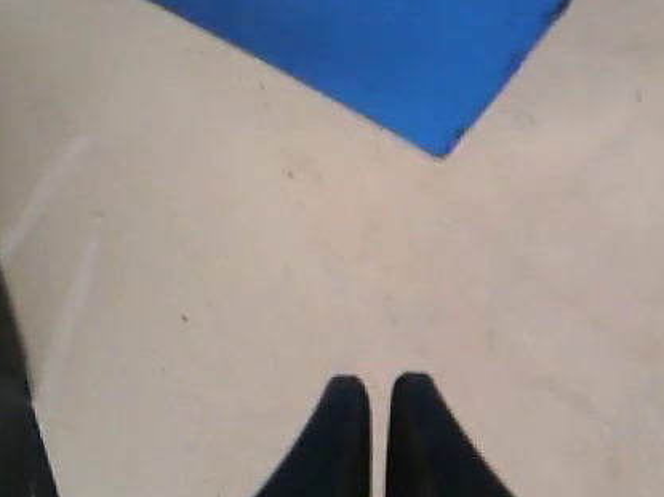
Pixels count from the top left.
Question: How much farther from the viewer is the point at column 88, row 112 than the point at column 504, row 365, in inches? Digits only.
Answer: 10.4

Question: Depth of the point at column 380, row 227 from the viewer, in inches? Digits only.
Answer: 13.0

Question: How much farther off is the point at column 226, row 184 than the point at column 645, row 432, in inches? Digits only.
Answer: 7.0

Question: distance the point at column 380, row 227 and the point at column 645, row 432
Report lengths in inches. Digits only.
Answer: 5.4

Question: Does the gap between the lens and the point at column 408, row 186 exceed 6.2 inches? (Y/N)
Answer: Y

